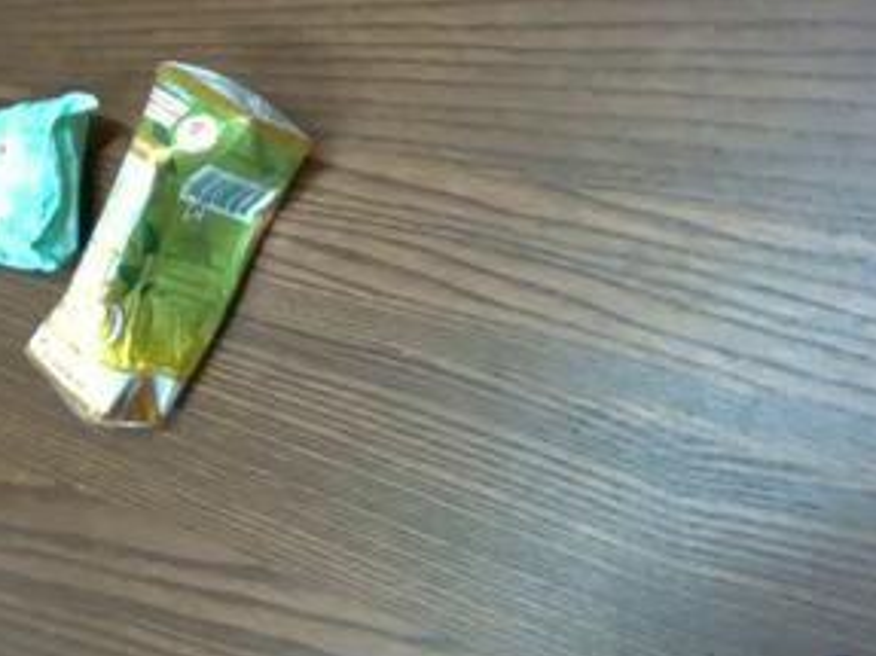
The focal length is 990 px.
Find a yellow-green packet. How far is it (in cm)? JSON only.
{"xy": [123, 337], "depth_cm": 36.4}
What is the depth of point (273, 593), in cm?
37.9
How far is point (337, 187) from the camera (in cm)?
38.8
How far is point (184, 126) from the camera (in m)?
0.347
